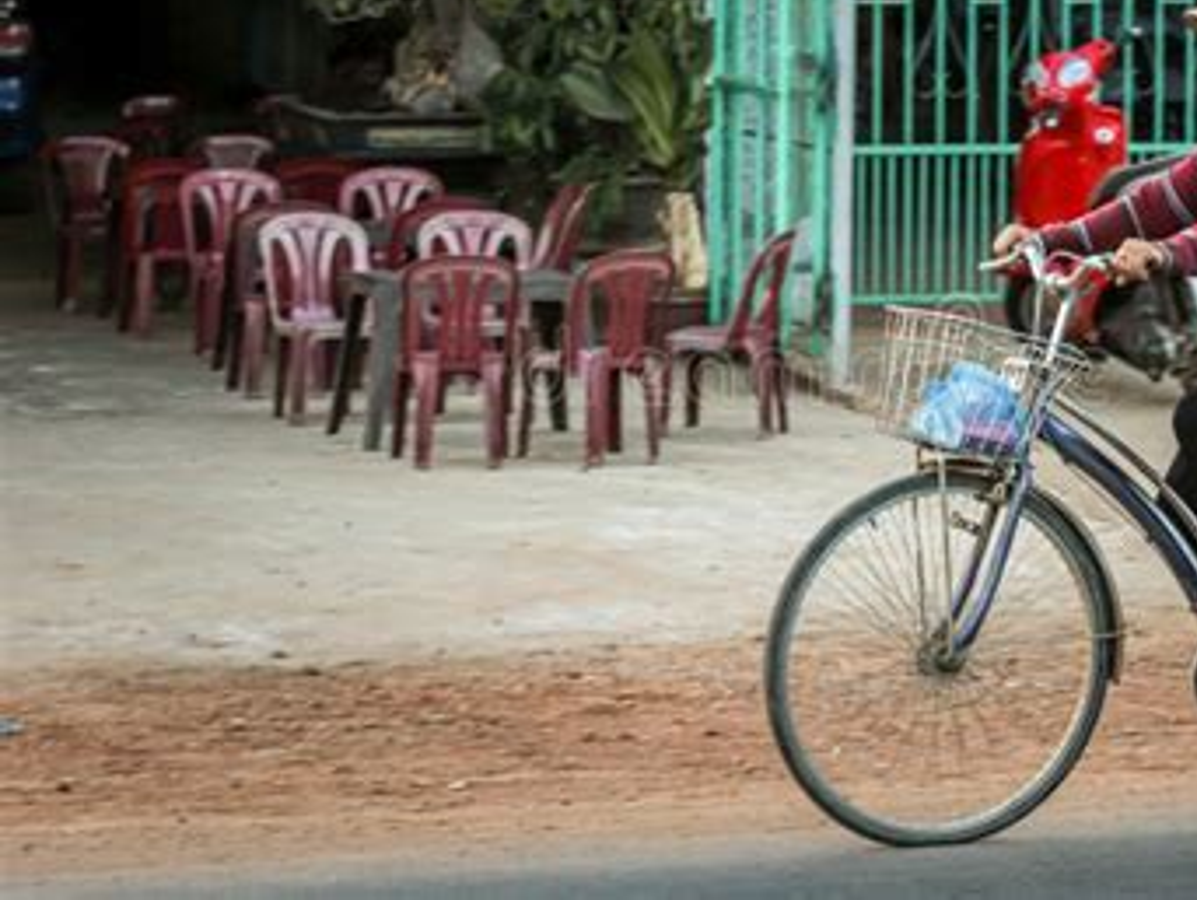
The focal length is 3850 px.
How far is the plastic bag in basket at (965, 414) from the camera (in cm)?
739.8
